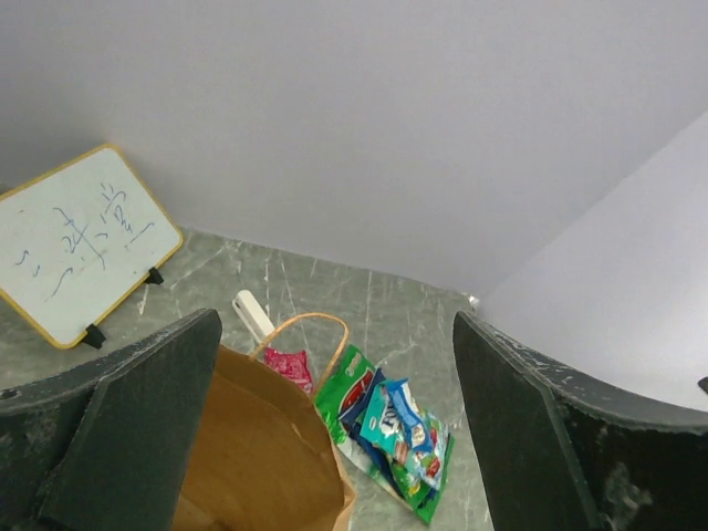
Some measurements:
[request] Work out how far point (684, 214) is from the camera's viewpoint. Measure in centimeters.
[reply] 82.6
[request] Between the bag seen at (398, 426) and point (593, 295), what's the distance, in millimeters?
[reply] 556
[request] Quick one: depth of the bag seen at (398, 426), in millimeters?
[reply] 709
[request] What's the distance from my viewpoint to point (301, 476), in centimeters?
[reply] 46.1
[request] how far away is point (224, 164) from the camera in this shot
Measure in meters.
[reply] 0.787
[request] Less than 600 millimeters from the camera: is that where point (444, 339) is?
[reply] no
